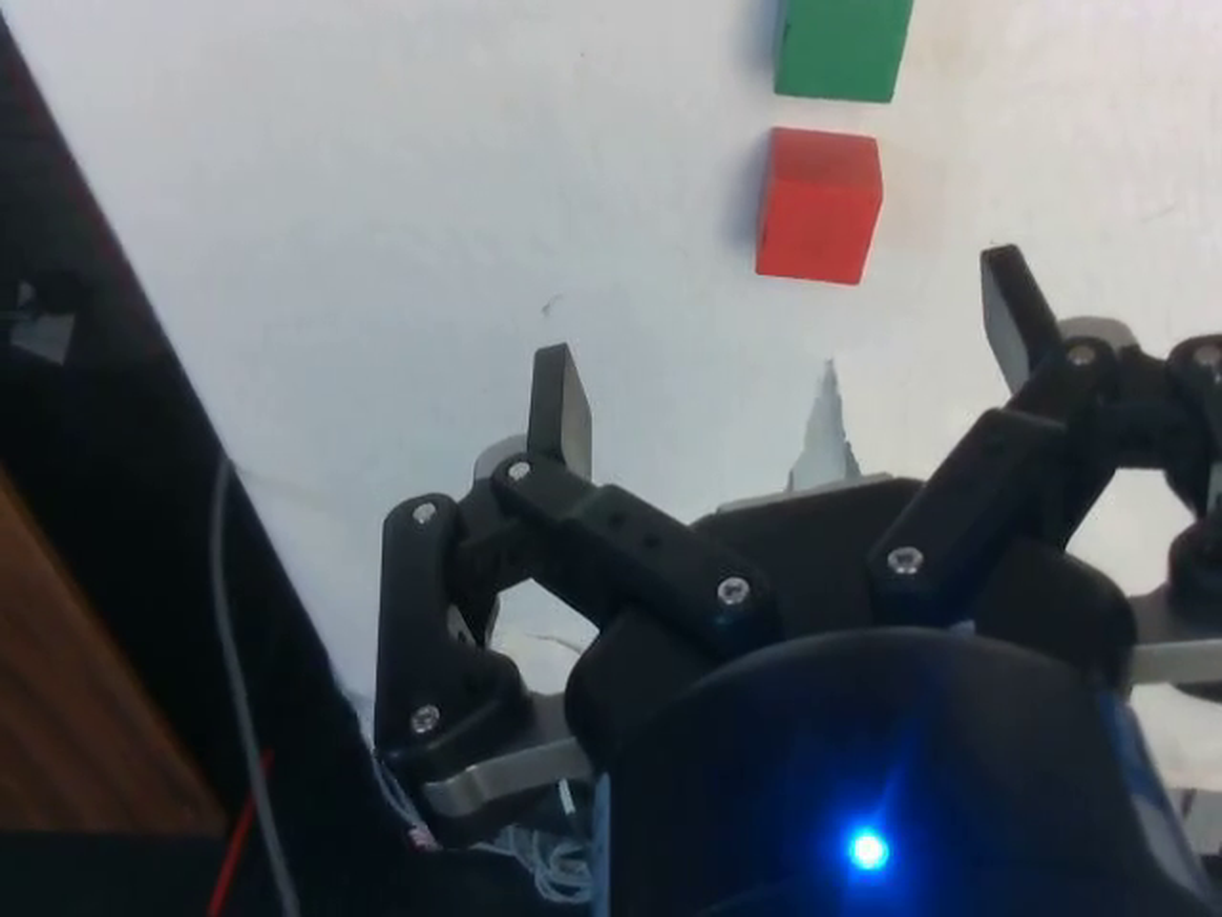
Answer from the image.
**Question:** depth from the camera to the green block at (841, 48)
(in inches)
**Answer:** Approx. 18.1 inches.

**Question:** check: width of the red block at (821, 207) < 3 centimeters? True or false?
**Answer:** False.

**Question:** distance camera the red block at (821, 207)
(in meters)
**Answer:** Approx. 0.508 meters.

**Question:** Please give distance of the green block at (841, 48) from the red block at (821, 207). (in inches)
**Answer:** Approx. 2.8 inches.

